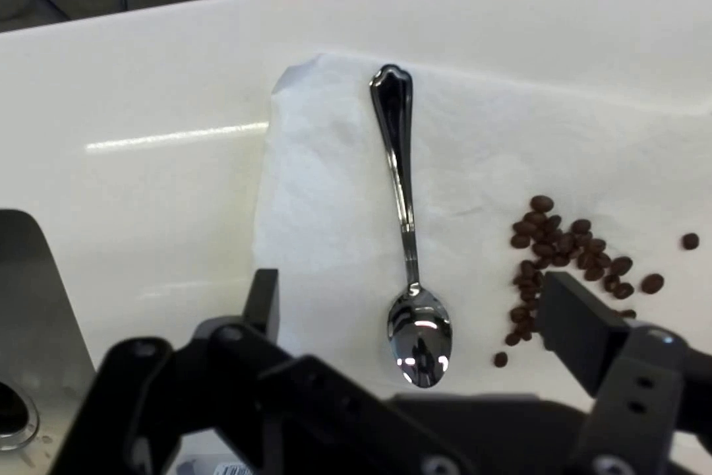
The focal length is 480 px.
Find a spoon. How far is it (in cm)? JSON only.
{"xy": [420, 322], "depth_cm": 25.3}
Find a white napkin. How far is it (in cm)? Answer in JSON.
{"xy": [631, 165], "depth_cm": 22.9}
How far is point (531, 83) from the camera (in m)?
0.22
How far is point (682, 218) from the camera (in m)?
0.24
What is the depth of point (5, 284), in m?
0.32
